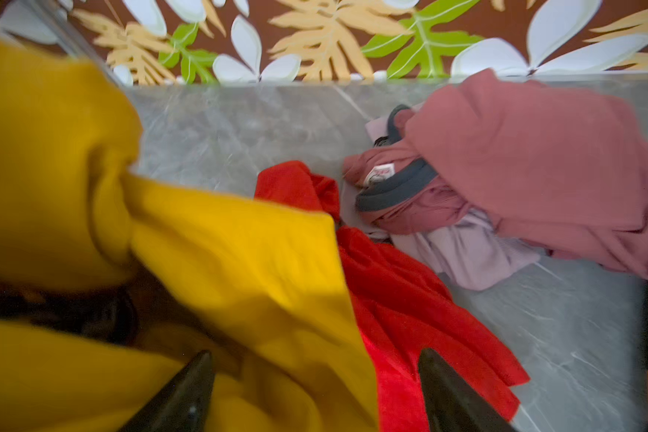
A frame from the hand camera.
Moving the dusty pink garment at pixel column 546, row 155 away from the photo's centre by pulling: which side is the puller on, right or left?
right
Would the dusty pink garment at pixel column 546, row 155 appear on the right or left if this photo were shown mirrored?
left
